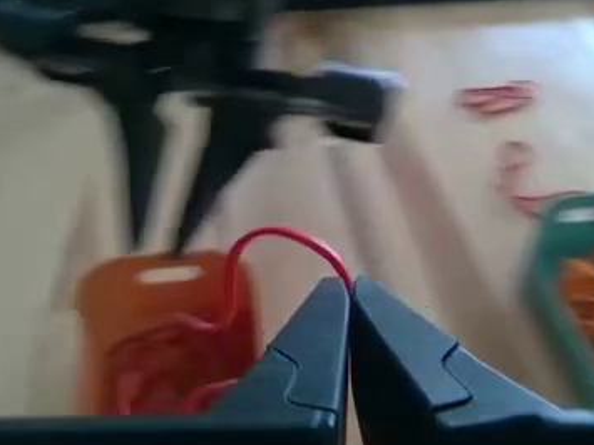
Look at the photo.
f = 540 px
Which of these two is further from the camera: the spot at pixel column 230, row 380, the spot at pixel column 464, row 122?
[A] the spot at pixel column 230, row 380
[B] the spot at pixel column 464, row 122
B
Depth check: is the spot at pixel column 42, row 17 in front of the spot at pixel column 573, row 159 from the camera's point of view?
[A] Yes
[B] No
A
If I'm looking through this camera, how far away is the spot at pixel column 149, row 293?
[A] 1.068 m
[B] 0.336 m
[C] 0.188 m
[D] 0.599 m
B
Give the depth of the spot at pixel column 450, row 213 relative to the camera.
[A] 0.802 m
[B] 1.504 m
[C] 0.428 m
C
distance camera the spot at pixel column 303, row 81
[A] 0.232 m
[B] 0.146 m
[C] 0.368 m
A
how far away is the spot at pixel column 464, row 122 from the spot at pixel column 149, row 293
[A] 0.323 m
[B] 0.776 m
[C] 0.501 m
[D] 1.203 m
A
